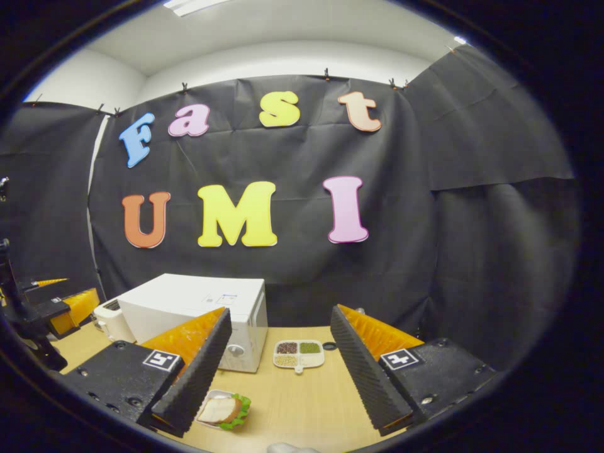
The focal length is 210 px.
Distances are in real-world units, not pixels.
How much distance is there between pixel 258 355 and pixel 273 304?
359 mm

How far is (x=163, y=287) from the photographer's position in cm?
51.5

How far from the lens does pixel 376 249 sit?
828 millimetres

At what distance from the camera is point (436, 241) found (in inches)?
31.08

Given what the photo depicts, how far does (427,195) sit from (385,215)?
252mm

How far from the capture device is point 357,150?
82.8 centimetres

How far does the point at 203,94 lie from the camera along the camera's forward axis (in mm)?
759

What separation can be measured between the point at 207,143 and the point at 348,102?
2.404 feet

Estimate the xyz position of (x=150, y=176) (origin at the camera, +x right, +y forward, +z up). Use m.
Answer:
(-0.740, 0.761, 0.295)

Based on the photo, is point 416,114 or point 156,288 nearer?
point 156,288

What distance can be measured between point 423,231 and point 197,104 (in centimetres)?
131.3

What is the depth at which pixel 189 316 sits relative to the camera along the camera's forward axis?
37.6cm

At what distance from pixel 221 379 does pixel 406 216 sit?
0.98m

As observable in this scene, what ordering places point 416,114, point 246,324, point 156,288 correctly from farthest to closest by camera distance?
point 416,114, point 156,288, point 246,324

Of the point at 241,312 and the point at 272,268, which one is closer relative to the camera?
the point at 241,312

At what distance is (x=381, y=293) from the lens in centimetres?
83.0

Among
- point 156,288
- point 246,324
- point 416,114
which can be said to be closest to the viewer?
point 246,324

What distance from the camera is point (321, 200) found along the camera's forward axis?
2.726ft

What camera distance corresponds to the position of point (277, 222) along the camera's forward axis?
0.83 m

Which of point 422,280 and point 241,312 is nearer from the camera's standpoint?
point 241,312

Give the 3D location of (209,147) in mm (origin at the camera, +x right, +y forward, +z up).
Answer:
(-414, 789, 421)

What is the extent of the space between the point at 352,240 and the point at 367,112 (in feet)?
2.36

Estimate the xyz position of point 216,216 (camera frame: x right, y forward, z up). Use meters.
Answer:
(-0.370, 0.820, 0.053)
